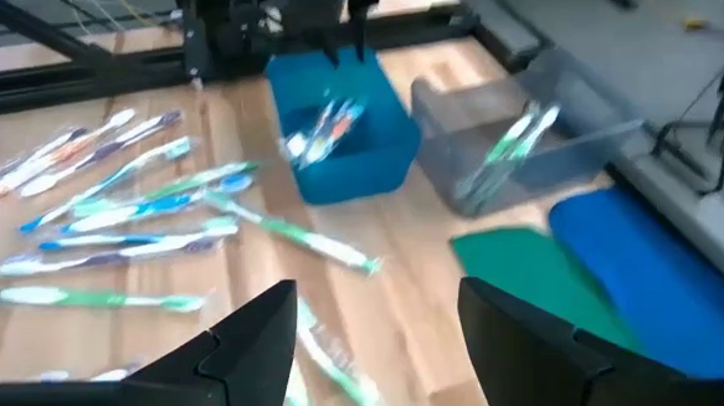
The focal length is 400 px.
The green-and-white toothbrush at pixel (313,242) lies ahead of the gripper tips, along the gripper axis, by 25 cm.
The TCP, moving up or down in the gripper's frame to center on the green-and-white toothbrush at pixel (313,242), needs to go 9 cm down.
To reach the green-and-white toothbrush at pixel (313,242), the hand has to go left.
